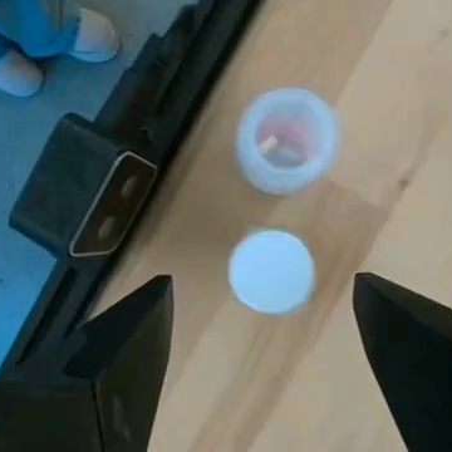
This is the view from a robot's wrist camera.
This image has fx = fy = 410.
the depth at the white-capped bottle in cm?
13.0 cm
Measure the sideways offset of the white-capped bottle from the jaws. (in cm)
right 0.5 cm
